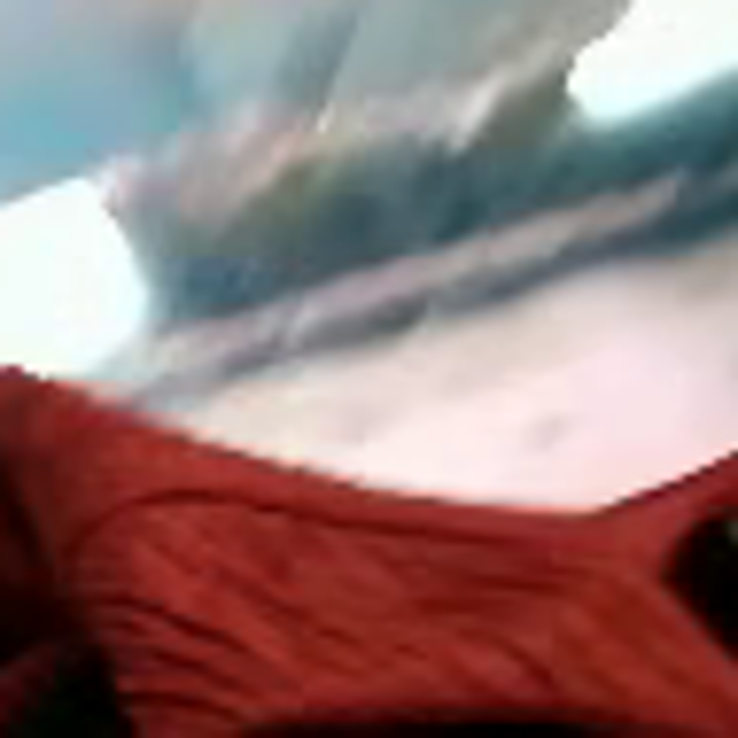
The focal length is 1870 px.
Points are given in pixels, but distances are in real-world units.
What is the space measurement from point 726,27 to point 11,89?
304 millimetres

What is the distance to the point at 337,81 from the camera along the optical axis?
71.7 cm

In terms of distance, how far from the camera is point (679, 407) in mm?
716

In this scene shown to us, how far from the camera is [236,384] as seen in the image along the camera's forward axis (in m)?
0.65

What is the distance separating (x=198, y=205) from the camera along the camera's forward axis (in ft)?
2.21

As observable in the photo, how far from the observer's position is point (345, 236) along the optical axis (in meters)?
0.69

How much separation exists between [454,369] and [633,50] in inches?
6.80

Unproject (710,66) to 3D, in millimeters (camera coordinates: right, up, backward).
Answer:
(137, 123, -783)

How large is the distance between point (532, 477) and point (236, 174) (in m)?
0.15

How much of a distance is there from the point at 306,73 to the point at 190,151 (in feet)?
0.20

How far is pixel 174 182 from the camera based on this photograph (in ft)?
2.21

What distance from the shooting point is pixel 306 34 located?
722 mm

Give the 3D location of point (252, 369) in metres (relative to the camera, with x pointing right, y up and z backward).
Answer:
(-0.041, 0.000, -0.656)

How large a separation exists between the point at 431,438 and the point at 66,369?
13.2cm

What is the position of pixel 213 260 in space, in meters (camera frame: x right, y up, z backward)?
(-0.055, 0.039, -0.667)

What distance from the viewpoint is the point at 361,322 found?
2.229 ft

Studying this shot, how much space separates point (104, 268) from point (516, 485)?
16.5 centimetres

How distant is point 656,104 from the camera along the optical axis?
2.512 ft
